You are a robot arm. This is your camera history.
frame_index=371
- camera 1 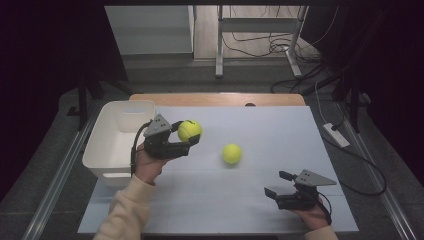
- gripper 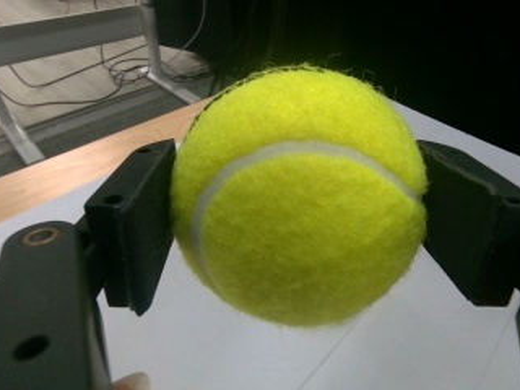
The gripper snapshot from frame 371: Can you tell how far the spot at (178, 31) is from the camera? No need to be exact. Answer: 2.0 m, roughly.
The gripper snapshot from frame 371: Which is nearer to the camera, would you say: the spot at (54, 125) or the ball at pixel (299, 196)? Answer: The ball at pixel (299, 196).
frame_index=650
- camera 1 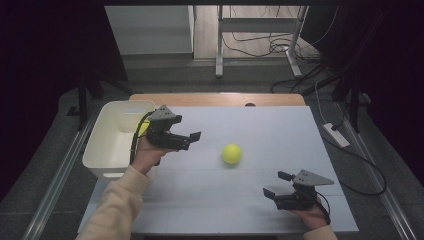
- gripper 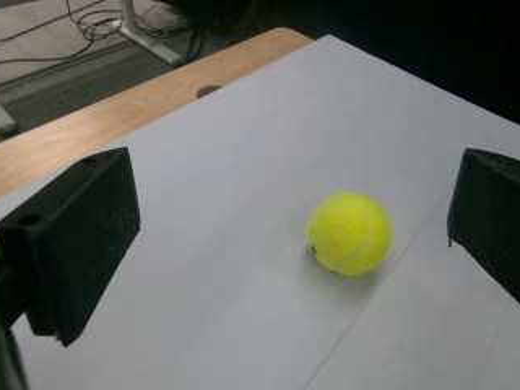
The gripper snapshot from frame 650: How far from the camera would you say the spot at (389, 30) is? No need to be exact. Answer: Approximately 1.1 m.
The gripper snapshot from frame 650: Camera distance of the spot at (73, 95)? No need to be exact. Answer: Roughly 1.6 m.
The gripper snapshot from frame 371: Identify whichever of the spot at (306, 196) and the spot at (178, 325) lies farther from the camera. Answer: I think the spot at (178, 325).
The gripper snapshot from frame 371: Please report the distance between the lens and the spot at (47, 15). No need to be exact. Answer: The spot at (47, 15) sits about 2.5 m away.
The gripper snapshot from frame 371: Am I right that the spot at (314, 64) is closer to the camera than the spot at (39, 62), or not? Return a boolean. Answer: True
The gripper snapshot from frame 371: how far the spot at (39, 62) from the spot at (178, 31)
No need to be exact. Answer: Around 0.9 m.
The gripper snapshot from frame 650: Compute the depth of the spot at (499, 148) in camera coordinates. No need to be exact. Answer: Roughly 0.4 m from the viewpoint.
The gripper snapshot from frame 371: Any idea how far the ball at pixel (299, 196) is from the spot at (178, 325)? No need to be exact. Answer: I'd say 0.2 m.
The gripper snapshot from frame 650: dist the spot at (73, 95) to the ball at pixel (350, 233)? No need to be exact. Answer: Just about 1.7 m.
